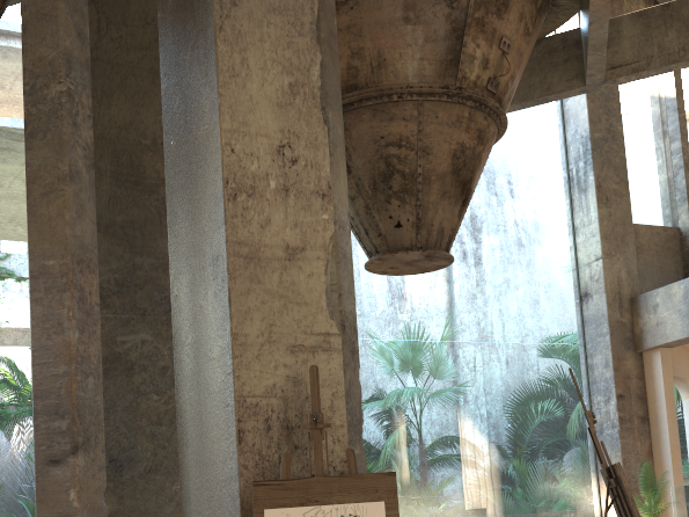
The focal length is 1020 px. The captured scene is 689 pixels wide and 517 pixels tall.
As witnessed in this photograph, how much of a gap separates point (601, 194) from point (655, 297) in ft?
5.16

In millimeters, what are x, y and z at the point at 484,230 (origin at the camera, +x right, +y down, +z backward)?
(7788, -1519, -57265)

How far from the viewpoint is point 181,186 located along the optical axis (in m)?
6.18

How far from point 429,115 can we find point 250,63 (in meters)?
3.40

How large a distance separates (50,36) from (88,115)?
20.8 inches

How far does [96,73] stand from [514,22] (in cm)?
364

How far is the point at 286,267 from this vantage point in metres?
5.48

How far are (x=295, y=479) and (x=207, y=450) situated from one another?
885 mm

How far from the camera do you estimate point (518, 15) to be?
920cm

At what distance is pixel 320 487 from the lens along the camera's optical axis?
4.78 meters

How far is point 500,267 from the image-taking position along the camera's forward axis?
57.2 m

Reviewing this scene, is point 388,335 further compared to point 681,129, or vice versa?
point 388,335

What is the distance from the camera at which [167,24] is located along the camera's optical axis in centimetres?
657

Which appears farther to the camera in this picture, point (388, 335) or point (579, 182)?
point (388, 335)

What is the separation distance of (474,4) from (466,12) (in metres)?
0.10

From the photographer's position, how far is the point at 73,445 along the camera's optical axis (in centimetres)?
614

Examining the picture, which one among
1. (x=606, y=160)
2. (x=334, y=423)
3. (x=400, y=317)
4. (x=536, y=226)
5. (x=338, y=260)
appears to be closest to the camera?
(x=334, y=423)

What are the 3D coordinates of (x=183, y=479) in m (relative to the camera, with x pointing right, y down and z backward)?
(-0.96, 1.30, -5.93)

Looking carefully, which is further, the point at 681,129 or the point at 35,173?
the point at 681,129

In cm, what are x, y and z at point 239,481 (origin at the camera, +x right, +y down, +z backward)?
(-53, 112, -504)

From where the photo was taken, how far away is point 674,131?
14.3 m

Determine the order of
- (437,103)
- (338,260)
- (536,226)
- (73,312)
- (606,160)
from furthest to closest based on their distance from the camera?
(536,226), (606,160), (437,103), (338,260), (73,312)

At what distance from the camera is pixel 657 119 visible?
51.7 metres
